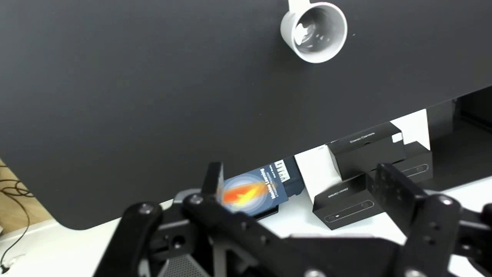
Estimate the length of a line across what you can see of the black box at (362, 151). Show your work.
Physical size ≈ 20.5 cm
Endpoints: (333, 162), (402, 138)
Size in the image = sqrt((402 - 333)^2 + (162 - 138)^2) = 73 px
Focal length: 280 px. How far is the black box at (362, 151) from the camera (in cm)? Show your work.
Distance from the camera = focal length * physical size / size in the image = 280 * 20.5 / 73 = 78.6 cm
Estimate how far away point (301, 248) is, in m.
0.084
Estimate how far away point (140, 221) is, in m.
0.100
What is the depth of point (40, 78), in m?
0.537
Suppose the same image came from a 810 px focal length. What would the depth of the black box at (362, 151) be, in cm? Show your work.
Distance from the camera = focal length * physical size / size in the image = 810 * 20.5 / 73 = 227.5 cm
